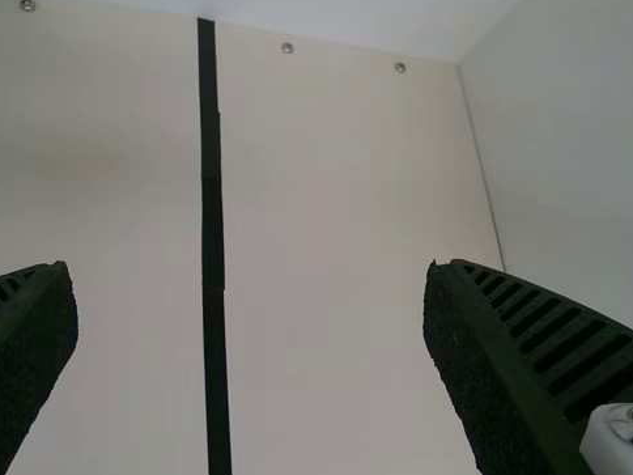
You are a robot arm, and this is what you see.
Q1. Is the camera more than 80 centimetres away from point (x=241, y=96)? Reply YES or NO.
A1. NO

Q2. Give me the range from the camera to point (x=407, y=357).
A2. It's about 47.4 centimetres away.

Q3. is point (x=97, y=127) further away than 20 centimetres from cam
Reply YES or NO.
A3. YES

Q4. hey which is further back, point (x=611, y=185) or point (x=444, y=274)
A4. The farther one is point (x=611, y=185).

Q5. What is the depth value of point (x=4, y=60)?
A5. About 43.7 centimetres from the camera.

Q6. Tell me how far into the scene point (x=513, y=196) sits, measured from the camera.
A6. Looks like 55.7 centimetres.

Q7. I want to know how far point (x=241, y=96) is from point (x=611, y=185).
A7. ~34.7 centimetres

